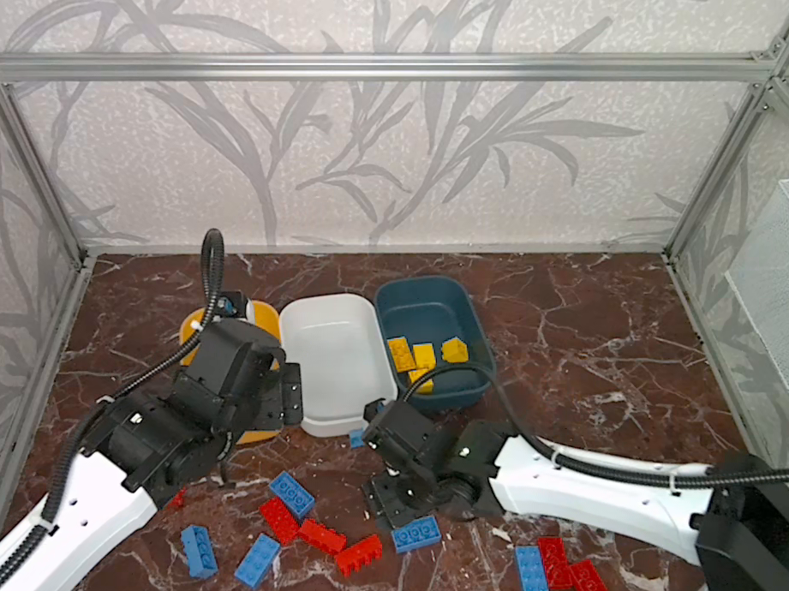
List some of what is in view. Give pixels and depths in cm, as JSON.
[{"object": "blue brick right group", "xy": [531, 568], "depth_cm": 83.9}, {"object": "red brick", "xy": [358, 557], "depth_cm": 83.6}, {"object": "red brick", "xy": [557, 561], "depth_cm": 84.0}]
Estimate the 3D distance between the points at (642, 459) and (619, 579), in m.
0.193
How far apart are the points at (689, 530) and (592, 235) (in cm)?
89.6
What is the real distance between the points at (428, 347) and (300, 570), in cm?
40.0
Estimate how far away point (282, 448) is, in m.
0.967
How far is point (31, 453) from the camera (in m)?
0.966
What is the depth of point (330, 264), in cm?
121.2
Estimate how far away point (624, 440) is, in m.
0.979
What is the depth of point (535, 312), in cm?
113.9
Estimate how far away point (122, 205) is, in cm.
118.6
